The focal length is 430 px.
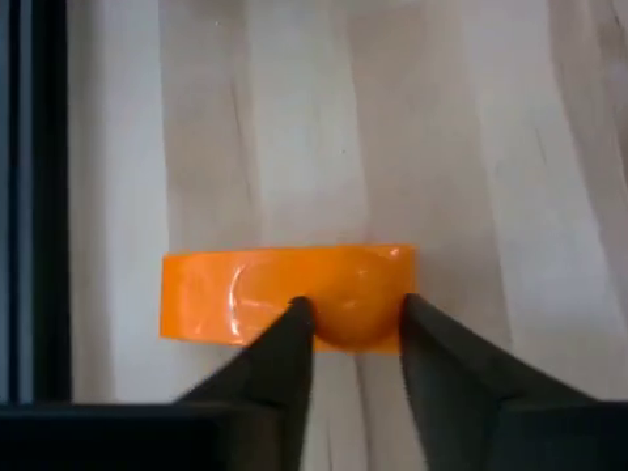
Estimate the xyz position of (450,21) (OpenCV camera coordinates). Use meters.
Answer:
(0.047, -0.073, 0.145)

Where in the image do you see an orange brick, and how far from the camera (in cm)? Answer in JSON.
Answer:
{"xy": [283, 295], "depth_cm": 11.0}

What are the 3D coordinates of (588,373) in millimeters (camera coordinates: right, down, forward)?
(82, 41, 124)

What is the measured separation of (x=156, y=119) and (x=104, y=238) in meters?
0.052

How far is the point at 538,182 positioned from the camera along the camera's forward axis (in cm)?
13.3

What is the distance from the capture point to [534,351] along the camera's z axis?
5.05 inches

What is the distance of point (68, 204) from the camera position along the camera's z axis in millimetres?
177

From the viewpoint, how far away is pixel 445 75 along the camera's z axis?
14.3 centimetres

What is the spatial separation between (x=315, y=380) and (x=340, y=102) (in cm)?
9.8

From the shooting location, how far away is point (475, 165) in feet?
0.453

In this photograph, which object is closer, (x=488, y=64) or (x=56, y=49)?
(x=488, y=64)

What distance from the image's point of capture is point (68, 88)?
18.3cm

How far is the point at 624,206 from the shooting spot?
0.413ft

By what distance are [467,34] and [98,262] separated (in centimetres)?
16.2

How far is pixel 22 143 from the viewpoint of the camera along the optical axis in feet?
0.557

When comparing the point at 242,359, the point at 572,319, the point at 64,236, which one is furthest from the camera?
the point at 64,236

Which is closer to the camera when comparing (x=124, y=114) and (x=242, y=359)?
(x=242, y=359)

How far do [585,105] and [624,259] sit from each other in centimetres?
4.9
